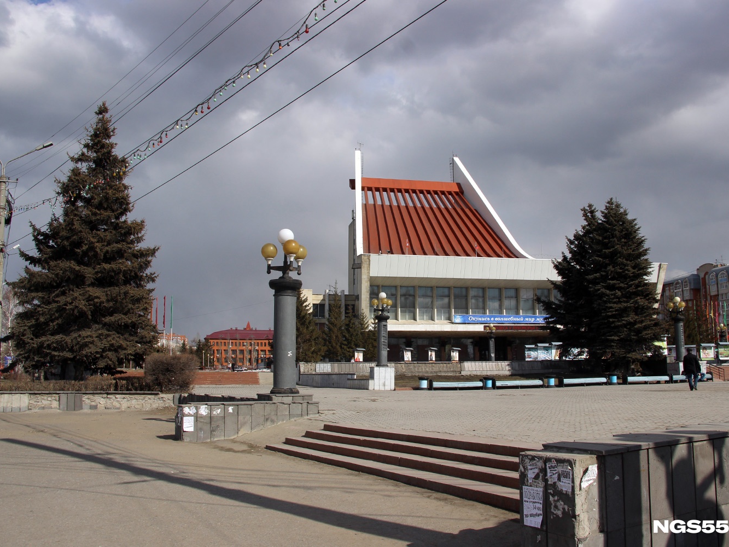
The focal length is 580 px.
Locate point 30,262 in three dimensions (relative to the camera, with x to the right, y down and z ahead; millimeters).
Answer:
(-11931, -401, 21007)

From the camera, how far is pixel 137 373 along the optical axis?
106 ft

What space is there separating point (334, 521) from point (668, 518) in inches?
111

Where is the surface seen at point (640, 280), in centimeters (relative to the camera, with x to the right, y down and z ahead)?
(1458, 36, 3062)

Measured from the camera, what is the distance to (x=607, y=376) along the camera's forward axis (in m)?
26.6

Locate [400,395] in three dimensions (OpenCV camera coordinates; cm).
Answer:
(119, 404, 1936)

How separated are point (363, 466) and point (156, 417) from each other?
9295mm

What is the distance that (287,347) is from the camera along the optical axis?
1201 cm

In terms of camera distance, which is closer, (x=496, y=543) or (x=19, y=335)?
(x=496, y=543)

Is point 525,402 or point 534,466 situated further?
point 525,402

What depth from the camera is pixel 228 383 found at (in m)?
31.0

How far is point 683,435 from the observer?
4.52 m

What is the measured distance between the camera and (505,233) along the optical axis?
5939 centimetres

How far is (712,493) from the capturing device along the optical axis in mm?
4465

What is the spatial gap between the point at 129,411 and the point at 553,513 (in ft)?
52.0

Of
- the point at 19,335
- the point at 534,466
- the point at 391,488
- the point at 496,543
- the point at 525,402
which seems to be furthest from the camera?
the point at 19,335

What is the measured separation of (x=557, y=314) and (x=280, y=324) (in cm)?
2423

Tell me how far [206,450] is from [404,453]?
3.56m

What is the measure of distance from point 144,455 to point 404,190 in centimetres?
5934

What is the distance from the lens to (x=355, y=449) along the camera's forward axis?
8605 millimetres

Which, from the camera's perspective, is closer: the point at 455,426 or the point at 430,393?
the point at 455,426

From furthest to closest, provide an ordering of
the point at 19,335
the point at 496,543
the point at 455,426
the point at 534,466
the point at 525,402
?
the point at 19,335 > the point at 525,402 > the point at 455,426 > the point at 496,543 > the point at 534,466

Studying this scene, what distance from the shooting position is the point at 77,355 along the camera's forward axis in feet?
65.1
